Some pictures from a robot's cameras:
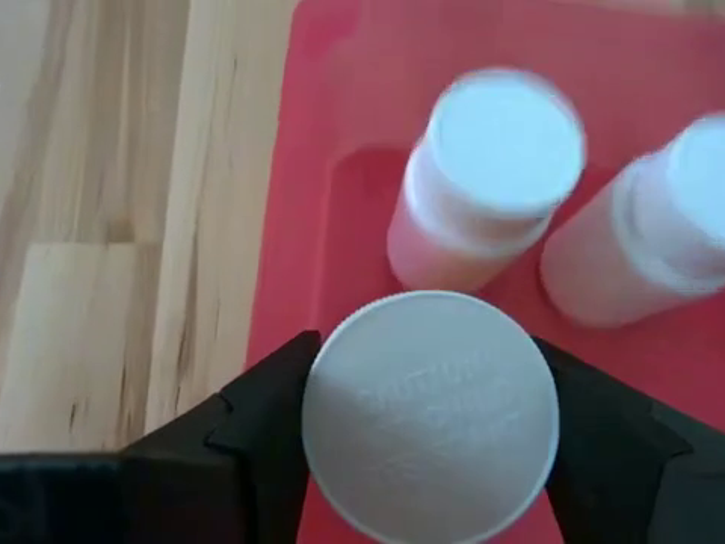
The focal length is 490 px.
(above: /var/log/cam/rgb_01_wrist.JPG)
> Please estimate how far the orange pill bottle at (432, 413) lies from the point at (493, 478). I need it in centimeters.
1.4 cm
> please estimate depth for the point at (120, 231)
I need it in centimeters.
17.9 cm
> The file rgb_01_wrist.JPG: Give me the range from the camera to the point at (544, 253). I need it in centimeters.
17.7 cm
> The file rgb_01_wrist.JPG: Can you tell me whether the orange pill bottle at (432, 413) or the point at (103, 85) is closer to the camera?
The orange pill bottle at (432, 413)
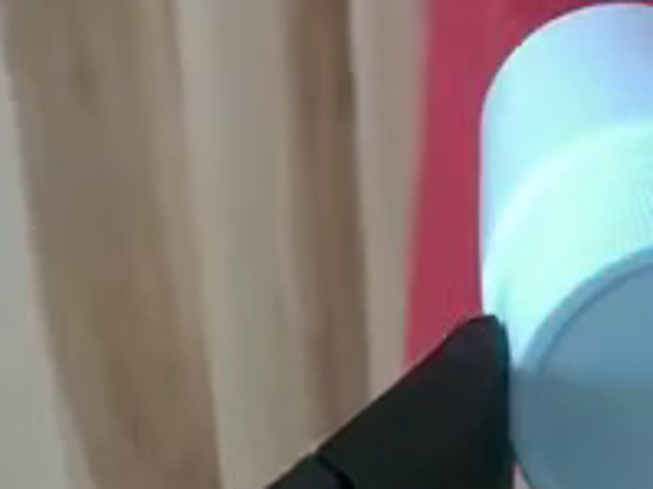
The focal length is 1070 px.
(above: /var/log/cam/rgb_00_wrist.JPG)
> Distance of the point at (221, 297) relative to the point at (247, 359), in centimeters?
1.9 cm
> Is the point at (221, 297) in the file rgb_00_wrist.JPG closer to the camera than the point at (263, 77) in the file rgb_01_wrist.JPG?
No
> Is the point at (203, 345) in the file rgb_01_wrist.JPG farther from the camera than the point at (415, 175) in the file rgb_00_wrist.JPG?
No
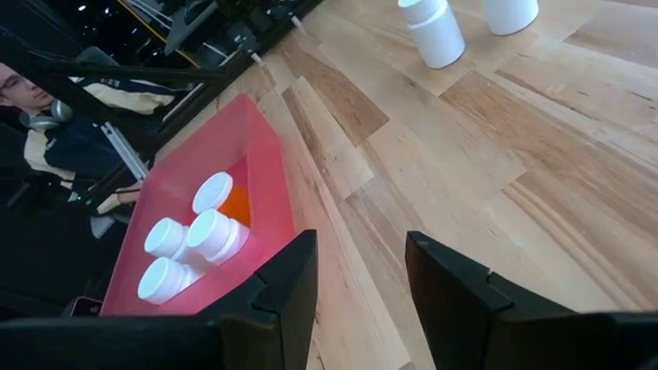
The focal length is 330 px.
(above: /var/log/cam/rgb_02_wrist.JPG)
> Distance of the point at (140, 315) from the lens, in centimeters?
30.9 cm
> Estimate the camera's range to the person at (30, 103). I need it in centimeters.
132.3 cm
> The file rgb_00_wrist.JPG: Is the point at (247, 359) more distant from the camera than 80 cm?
No
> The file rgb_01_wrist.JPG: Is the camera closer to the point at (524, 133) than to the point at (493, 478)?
No
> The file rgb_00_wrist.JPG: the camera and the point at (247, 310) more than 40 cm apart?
No
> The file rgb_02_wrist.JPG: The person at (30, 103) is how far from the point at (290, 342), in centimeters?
178.5 cm
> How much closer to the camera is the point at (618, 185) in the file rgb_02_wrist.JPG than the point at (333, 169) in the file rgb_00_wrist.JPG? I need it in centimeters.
10.6 cm
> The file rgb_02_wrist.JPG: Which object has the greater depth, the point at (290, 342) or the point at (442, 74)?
The point at (442, 74)
